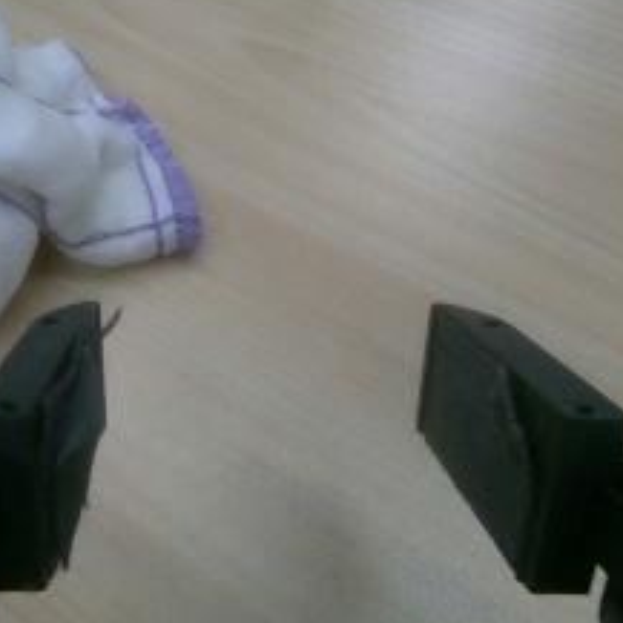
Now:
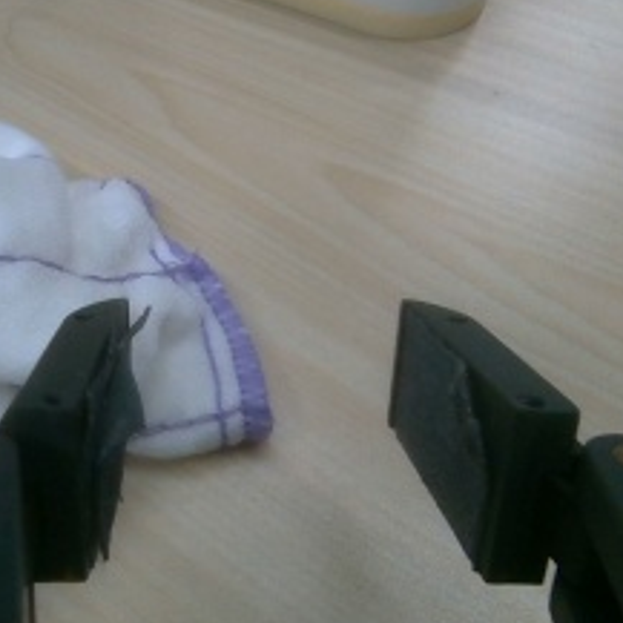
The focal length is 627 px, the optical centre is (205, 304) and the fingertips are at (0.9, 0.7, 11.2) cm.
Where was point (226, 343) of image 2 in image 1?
[159, 171]
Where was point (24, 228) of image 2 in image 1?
out of view
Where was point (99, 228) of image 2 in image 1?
[41, 70]
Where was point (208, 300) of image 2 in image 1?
[142, 138]
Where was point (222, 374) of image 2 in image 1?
[156, 194]
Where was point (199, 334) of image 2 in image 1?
[135, 164]
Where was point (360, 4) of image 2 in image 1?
out of view
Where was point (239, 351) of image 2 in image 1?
[171, 177]
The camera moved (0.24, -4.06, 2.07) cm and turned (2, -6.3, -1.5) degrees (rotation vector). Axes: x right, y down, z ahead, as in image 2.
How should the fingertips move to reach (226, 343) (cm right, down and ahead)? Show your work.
Same point in image 1: (159, 171)
Lens distortion: small
Without the rotation = (159, 171) rotated by (-2, 6.3, 1.5) degrees = (231, 194)
Disparity in y = 194 − 343 = -149 px
Pixels from centre = 194 − 304 = -110 px
Depth = (focal length × move down − pixels from centre × move ahead) ÷ disparity = (627 × (-4.06) − (-110) × 2.07) ÷ (-149) = (-2545.62 − (-227.7)) ÷ (-149) = -2317.92 ÷ (-149) = 15.6 cm
Right of the camera = (x − centre x) × depth ÷ focal length = (226 − 205) × 15.6 ÷ 627 = 0.5 cm
Down from the camera = (y − centre y) × depth ÷ focal length = (343 − 304) × 15.6 ÷ 627 = 1.0 cm
Offset = (right, down, depth) − fingertips = (0.5, 1.0, 15.6) − (0.9, 0.7, 11.2) = (-0.4, 0.3, 4.4) cm
Would closing now pinch that exact spot? no
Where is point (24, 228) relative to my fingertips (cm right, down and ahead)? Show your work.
Same point in image 1: out of view, so can't triangulate
Depth by eye ≈ 13.0 cm
Right of the camera = (x − centre x) × depth ÷ focal length = (24 − 205) × 13.0 ÷ 627 = -3.8 cm
Down from the camera = (y − centre y) × depth ÷ focal length = (228 − 304) × 13.0 ÷ 627 = -1.6 cm
Offset = (right, down, depth) − fingertips = (-3.8, -1.6, 13.0) − (0.9, 0.7, 11.2) = (-4.7, -2.3, 1.8) cm
Would closing now pinch that exact spot? no
